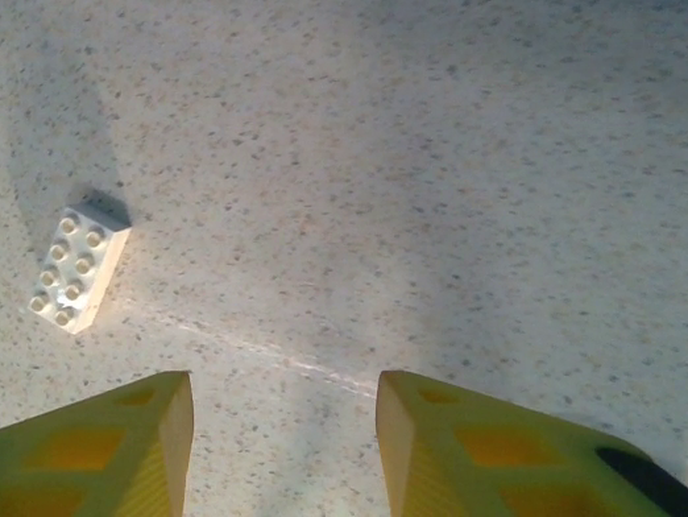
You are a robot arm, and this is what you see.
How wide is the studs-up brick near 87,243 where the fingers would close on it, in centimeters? Approximately 3.5 cm.
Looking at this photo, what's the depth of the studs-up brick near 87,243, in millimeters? About 266 mm from the camera.
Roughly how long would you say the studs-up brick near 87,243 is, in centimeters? Around 6.3 cm, longest side.
